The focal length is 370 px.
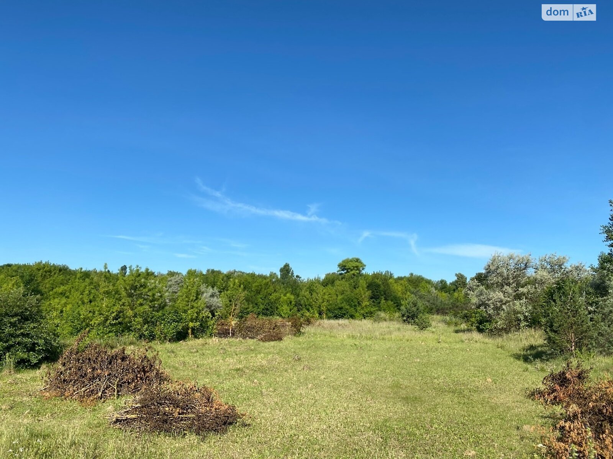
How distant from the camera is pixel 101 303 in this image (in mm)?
26406

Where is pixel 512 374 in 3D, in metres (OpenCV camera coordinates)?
(8.69, 6.12, 15.52)

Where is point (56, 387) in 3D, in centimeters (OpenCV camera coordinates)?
(-785, 498, 1157)

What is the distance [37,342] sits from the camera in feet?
52.0

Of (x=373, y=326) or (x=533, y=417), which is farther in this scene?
(x=373, y=326)

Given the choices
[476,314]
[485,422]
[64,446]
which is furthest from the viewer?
[476,314]

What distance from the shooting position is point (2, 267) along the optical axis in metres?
58.0

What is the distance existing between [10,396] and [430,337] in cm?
2729

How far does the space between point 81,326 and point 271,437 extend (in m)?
22.9

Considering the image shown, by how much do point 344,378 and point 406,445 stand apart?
7193 millimetres

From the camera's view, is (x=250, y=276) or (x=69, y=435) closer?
(x=69, y=435)

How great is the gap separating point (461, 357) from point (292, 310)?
104 ft

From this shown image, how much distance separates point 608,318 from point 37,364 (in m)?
26.5

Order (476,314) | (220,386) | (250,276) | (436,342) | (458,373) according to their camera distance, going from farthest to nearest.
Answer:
(250,276)
(476,314)
(436,342)
(458,373)
(220,386)

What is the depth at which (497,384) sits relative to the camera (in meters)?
13.7

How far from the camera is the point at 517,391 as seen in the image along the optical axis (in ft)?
41.4

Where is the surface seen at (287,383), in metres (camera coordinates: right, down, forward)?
(-0.73, 5.84, 13.94)

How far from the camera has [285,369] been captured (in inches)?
661

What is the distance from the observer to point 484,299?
3372cm

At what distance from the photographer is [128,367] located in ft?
39.8

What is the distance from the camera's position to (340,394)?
12391 millimetres

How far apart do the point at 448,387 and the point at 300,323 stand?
22.0 metres

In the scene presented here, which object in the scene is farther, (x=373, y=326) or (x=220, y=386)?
(x=373, y=326)
